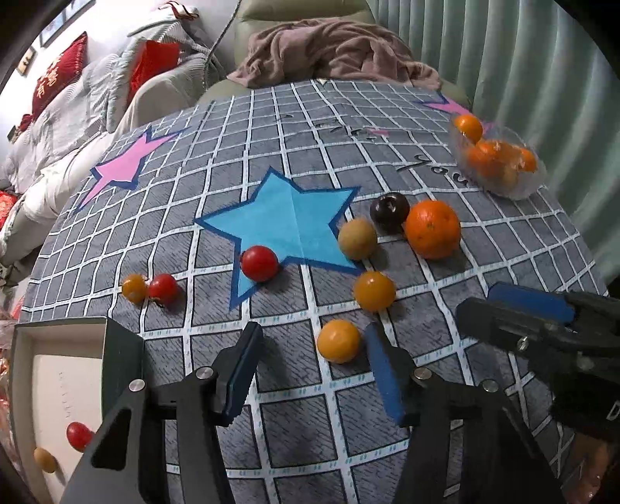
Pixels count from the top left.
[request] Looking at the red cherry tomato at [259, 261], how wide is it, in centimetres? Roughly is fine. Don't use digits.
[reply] Two centimetres
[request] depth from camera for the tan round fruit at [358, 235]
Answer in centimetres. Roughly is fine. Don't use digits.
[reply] Fourteen centimetres
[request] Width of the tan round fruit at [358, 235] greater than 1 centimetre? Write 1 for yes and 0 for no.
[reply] 1
